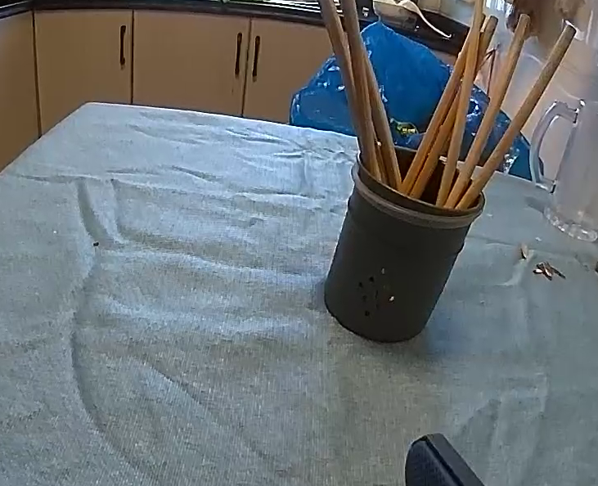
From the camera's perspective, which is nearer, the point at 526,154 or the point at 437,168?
the point at 437,168

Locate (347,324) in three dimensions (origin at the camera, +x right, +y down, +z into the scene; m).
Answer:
(0.032, 0.051, 0.319)

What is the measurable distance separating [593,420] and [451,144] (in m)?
0.21

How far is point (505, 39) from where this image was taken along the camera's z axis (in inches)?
48.33

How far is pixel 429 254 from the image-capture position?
0.28 metres

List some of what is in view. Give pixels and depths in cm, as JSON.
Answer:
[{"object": "wrinkled light blue tablecloth", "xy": [182, 336], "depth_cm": 28.3}]

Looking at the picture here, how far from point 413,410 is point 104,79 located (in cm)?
156.2

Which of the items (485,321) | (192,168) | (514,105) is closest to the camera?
(485,321)

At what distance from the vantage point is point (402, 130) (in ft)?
3.09

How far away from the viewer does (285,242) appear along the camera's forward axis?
0.39 meters

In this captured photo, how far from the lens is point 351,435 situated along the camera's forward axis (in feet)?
0.81

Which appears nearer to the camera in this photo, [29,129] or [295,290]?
[295,290]

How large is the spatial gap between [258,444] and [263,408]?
2.3cm

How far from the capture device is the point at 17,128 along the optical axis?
144.7 centimetres

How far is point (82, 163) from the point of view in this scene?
1.478 feet

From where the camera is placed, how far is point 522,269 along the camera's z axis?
44.0 centimetres

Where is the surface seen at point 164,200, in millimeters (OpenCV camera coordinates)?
(-113, -37, 415)
